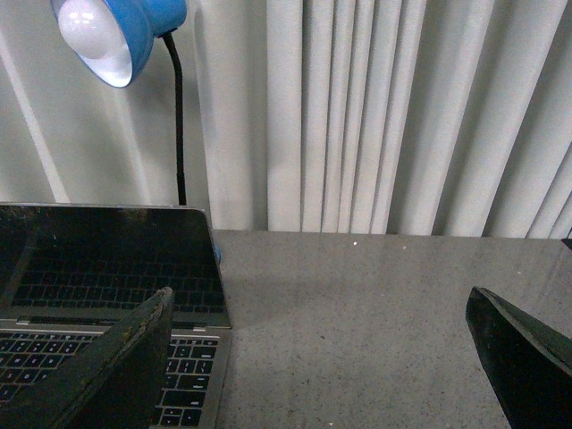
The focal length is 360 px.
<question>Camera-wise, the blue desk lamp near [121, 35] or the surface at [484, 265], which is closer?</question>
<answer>the blue desk lamp near [121, 35]</answer>
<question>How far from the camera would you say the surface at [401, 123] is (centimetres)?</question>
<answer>52.4 cm</answer>
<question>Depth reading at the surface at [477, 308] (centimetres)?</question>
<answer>9.6 cm</answer>
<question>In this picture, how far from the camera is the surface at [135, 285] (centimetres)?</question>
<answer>38.5 cm</answer>
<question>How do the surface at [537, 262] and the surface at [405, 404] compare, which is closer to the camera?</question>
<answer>the surface at [405, 404]</answer>
